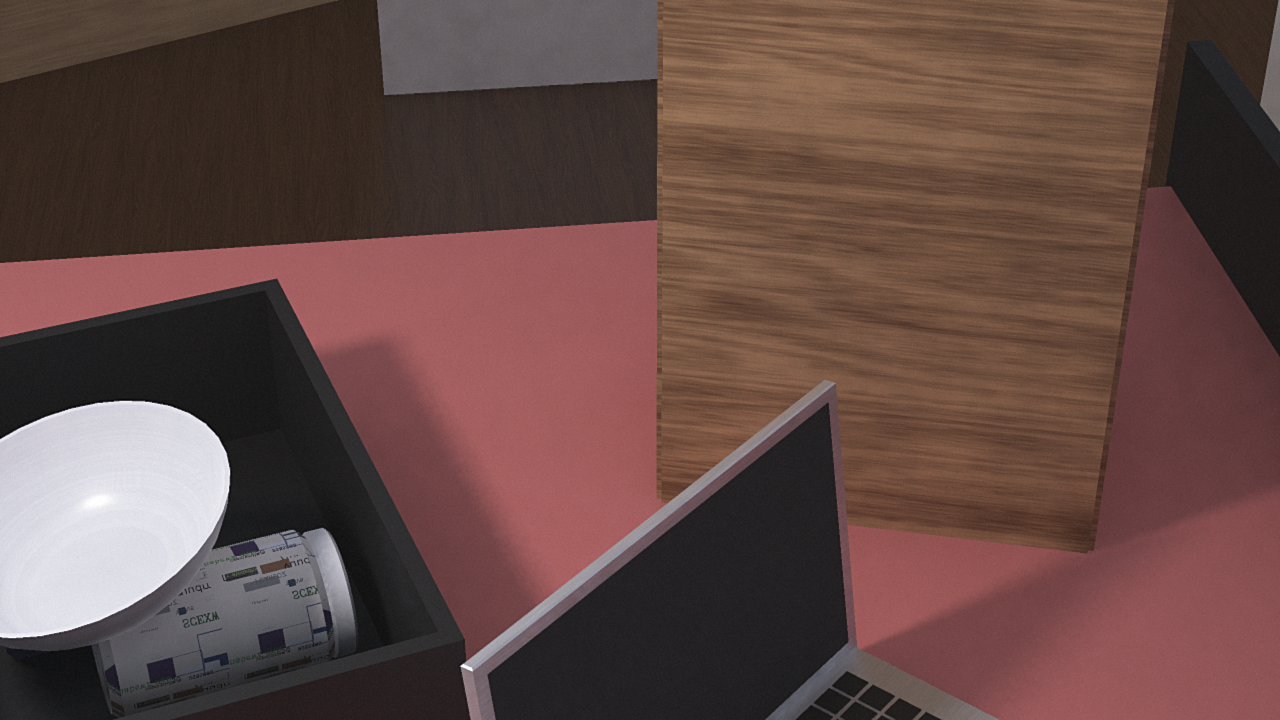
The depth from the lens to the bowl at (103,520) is 4.4 feet.
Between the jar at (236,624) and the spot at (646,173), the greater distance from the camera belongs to the spot at (646,173).
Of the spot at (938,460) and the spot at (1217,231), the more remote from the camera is the spot at (1217,231).
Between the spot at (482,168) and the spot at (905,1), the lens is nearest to the spot at (905,1).
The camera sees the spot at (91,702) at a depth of 4.4 feet.
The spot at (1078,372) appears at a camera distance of 4.5 feet.
